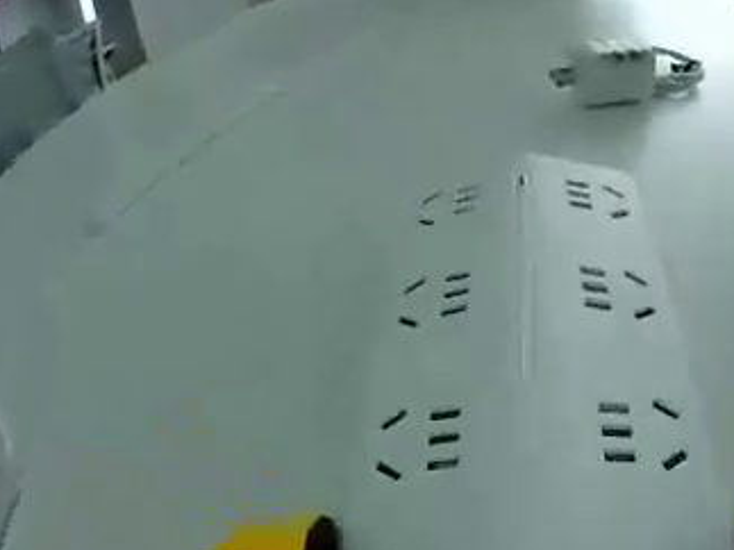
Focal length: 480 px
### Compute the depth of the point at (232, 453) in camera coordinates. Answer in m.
0.156 meters

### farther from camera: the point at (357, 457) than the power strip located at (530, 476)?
yes

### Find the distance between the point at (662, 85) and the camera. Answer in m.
0.256 meters

